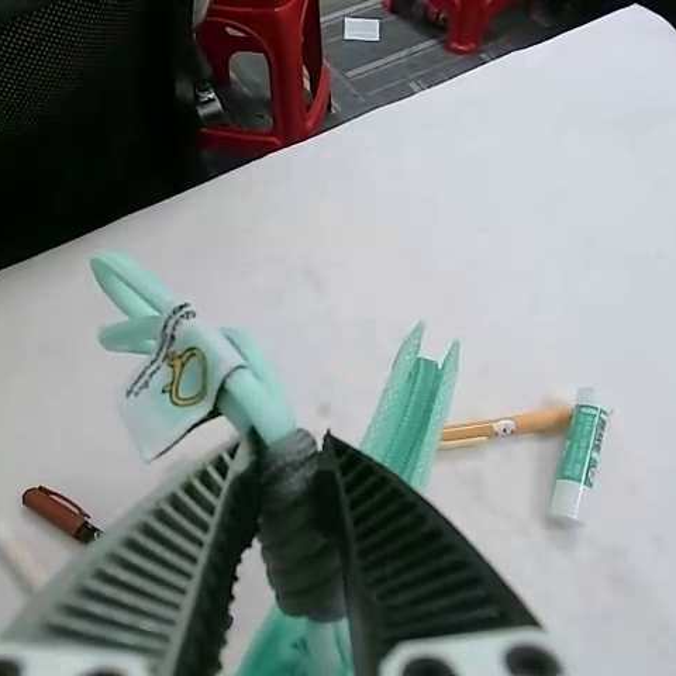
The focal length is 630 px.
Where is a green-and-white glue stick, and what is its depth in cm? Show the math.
Location: (579, 464)
Edges: (563, 522), (595, 402)
Span in the image = sqrt((595 - 563)^2 + (522 - 402)^2) = 124 px
Real span: about 7.6 cm
Distance = focal length * real span / span in the image = 630 * 7.6 / 124 = 38.6 cm
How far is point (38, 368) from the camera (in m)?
0.458
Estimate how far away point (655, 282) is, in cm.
46.3
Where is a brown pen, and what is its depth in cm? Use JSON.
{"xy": [62, 513], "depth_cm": 38.8}
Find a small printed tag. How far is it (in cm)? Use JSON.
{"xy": [169, 397], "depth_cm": 14.7}
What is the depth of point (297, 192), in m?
0.525
